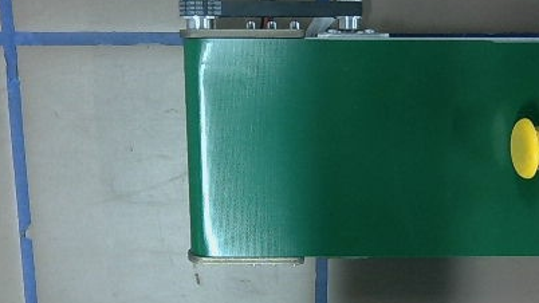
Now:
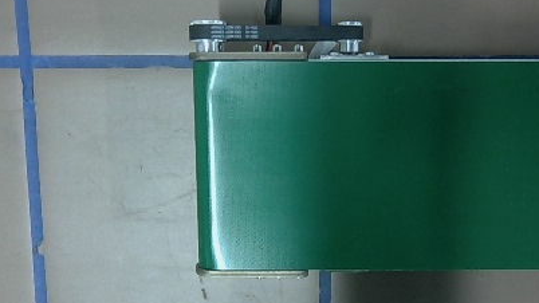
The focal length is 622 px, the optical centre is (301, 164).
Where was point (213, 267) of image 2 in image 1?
[206, 254]
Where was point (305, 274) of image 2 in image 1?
[300, 260]
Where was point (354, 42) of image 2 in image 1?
[353, 18]
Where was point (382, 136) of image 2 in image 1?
[382, 118]
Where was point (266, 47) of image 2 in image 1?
[260, 24]
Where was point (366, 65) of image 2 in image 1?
[365, 43]
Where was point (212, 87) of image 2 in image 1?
[204, 66]
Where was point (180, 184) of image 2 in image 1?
[171, 166]
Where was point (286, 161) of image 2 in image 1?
[281, 144]
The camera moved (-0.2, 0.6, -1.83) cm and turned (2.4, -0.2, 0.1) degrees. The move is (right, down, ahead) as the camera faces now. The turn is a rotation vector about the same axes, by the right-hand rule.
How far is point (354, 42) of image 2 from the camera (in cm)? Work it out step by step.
Same point in image 1: (353, 18)
Lens distortion: small
Corrected for the turn = (353, 18) rotated by (-2.4, 0.2, -0.1) degrees = (354, 45)
Disparity in y = 45 - 42 = 3 px, too small to triangulate
Estimated depth ≈ 45.5 cm
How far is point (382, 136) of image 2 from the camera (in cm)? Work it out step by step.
Same point in image 1: (382, 118)
Lens distortion: small
Corrected for the turn = (382, 118) rotated by (-2.4, 0.2, -0.1) degrees = (384, 144)
Disparity in y = 144 - 136 = 8 px, too small to triangulate
Estimated depth ≈ 43.3 cm
